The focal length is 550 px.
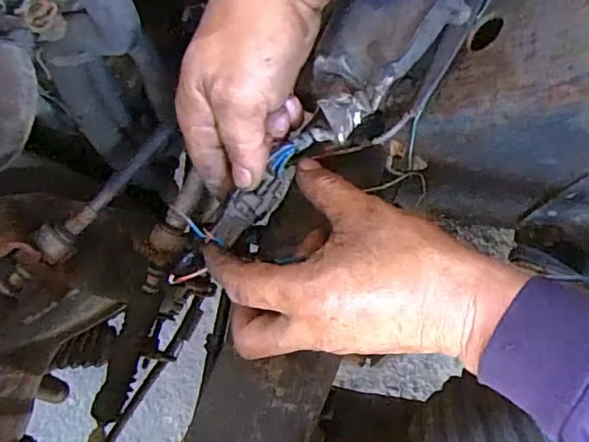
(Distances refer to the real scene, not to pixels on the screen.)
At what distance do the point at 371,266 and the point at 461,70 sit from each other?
142 millimetres

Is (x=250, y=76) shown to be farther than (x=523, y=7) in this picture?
No

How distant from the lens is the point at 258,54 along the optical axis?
268mm

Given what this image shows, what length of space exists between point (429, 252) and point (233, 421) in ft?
0.530

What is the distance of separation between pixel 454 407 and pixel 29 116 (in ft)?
1.015

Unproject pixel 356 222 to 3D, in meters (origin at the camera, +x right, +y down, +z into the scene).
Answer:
(0.034, 0.001, 0.295)

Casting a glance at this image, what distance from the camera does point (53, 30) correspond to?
12.15 inches

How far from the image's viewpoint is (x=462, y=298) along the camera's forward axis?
27.2 cm

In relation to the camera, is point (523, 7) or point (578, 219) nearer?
point (523, 7)

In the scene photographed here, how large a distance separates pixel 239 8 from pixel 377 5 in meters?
0.082

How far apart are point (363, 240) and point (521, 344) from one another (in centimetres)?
8.9

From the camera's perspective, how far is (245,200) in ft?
1.060

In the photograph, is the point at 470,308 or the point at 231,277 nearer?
the point at 470,308

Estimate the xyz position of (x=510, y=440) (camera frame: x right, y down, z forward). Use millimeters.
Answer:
(129, 131, 328)

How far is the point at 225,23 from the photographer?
275 millimetres

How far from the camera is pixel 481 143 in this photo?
13.70 inches

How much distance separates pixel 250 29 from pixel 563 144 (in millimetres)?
193

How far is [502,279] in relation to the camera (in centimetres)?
27.3

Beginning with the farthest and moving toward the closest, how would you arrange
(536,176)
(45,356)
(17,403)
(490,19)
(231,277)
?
(17,403), (45,356), (536,176), (490,19), (231,277)

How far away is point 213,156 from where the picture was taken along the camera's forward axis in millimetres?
325

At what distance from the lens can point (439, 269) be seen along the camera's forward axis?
276 millimetres

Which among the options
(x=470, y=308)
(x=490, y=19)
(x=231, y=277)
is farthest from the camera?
(x=490, y=19)

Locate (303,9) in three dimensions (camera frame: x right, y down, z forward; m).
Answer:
(0.005, -0.114, 0.295)
